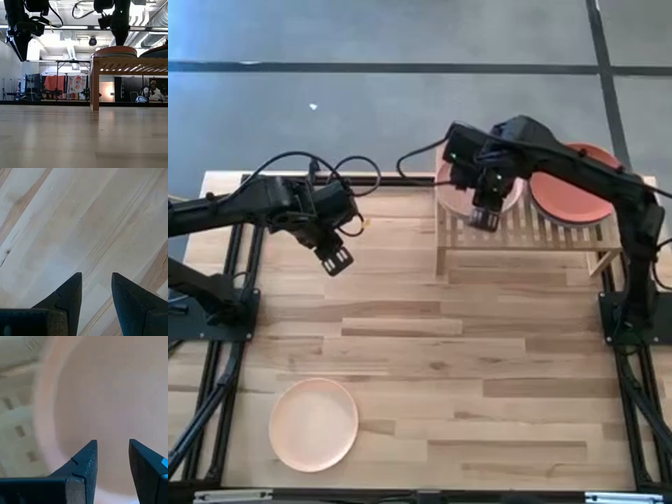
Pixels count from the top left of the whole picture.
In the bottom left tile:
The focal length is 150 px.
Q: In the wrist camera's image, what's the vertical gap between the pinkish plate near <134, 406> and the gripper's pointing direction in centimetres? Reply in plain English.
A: 1.4 cm up.
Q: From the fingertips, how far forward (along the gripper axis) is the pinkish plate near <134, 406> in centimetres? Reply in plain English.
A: 5.7 cm forward.
